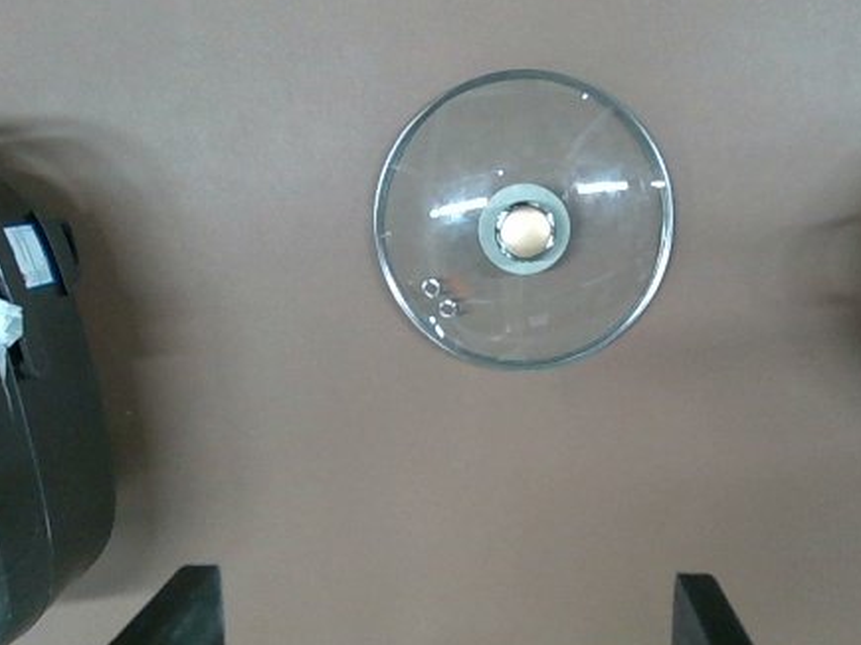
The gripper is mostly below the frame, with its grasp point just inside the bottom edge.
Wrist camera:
[request] left or right of the gripper, the lid? Tell me briefly.
[reply] I'm going with right.
[request] How far forward along the approach axis does the lid sit relative to the gripper's fingertips? Tell me briefly.
[reply] The lid is 428 mm ahead.
[request] In the gripper's frame of reference, is the lid up or down from the jaws' axis, and how much? Tell me briefly.
[reply] 106 mm up.
